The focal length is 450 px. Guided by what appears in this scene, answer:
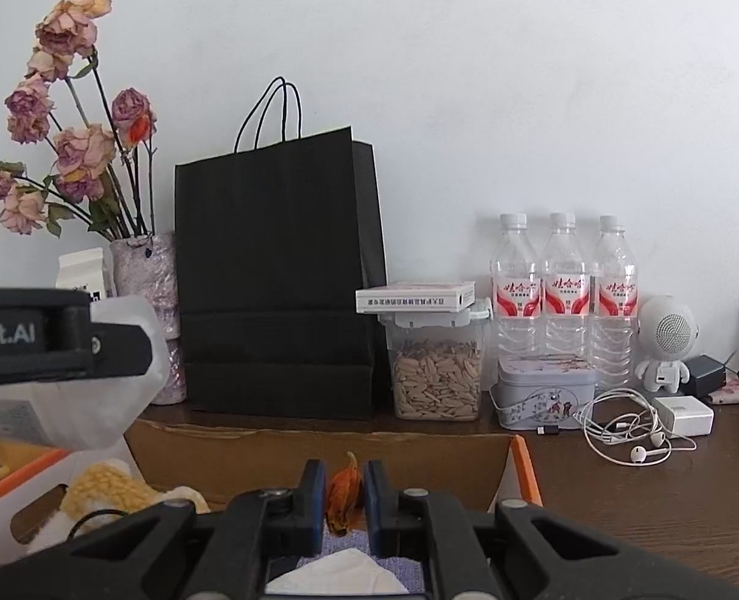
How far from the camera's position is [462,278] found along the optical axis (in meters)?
0.578

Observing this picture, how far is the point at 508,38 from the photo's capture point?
1.689ft

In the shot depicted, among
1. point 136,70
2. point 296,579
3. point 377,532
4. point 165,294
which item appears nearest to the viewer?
point 377,532

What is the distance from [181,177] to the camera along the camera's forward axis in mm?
540

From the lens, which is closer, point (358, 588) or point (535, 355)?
point (358, 588)

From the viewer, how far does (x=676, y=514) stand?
25.7 centimetres

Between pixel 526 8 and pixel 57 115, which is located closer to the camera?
pixel 526 8

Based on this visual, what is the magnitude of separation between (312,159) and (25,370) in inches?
17.76

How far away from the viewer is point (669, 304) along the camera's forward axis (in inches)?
18.24

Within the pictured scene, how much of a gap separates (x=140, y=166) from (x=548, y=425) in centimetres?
69.0

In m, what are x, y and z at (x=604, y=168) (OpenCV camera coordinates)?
(0.301, -0.178, 0.512)

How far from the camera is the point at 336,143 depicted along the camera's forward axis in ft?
1.549

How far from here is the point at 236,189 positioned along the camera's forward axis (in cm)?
52.4

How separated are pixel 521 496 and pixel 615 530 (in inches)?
4.70

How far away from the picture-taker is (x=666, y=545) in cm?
22.6

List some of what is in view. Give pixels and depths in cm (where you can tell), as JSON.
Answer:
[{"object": "tin", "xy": [547, 391], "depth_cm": 43.5}, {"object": "container", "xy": [57, 406], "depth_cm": 12.0}, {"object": "white tissue", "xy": [337, 577], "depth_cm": 19.1}, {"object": "small dried orange flower", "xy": [343, 501]}, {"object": "yellow-white plush toy", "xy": [112, 488], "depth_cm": 20.9}, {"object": "open cardboard box", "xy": [319, 443], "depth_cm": 30.1}]

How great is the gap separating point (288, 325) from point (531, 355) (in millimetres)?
281

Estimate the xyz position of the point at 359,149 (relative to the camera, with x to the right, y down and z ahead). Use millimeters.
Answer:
(-10, -169, 486)
